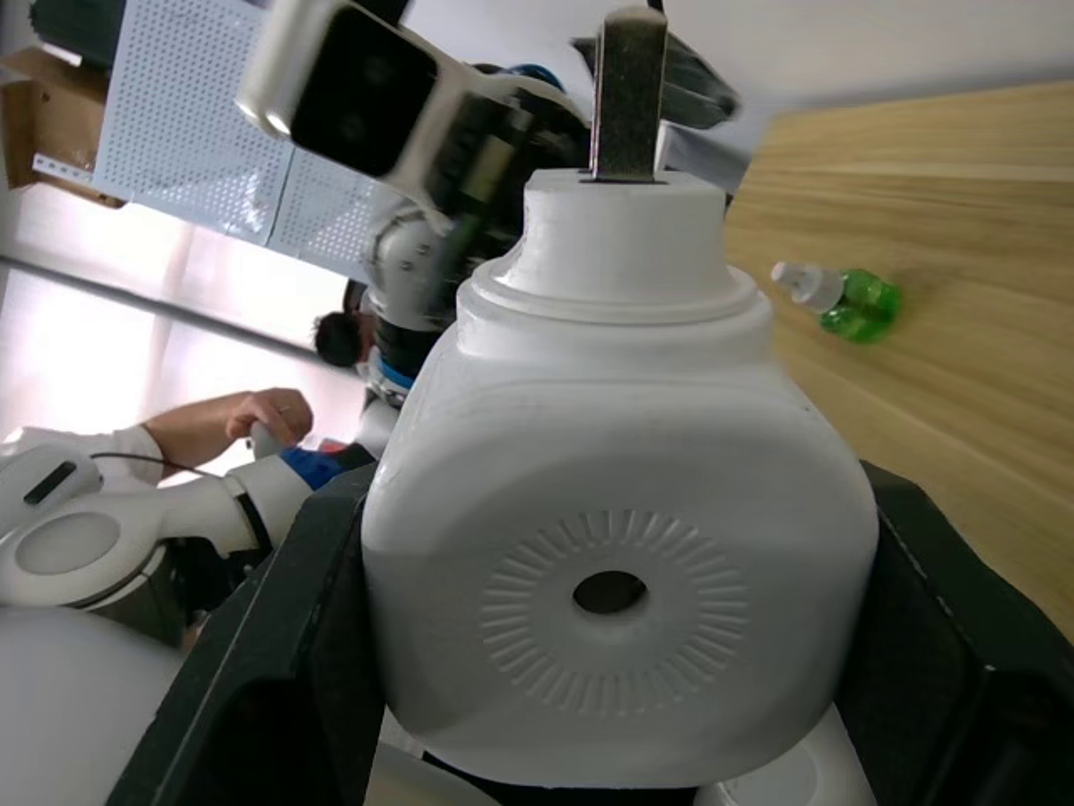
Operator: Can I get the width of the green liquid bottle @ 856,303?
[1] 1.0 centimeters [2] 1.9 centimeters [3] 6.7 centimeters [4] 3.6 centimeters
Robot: 4
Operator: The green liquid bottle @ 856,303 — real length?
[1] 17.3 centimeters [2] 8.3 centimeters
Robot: 2
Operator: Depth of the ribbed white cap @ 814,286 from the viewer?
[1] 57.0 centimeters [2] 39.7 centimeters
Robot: 2
